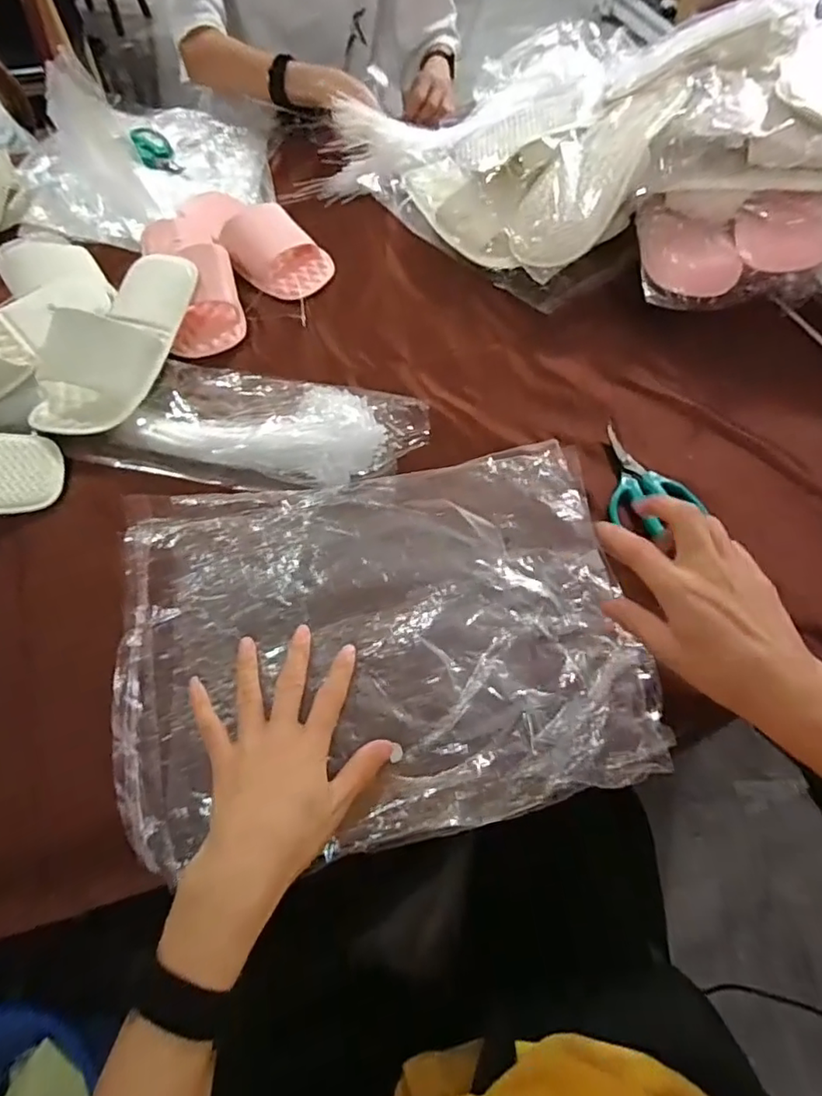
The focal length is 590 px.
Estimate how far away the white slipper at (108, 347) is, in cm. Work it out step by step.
Edges: (143, 256), (69, 435)
Actual span across the view ≈ 19.0 cm
Span in the image = √((143 - 69)² + (435 - 256)²) = 194 px
Distance from the camera = focal length × actual span / span in the image = 590 × 19.0 / 194 = 57.8 cm
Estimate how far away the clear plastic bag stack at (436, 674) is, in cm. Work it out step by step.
Edges: (111, 749), (655, 660)
Actual span across the view ≈ 41.4 cm
Span in the image = √((655 - 111)² + (749 - 660)²) = 551 px
Distance from the camera = focal length × actual span / span in the image = 590 × 41.4 / 551 = 44.3 cm
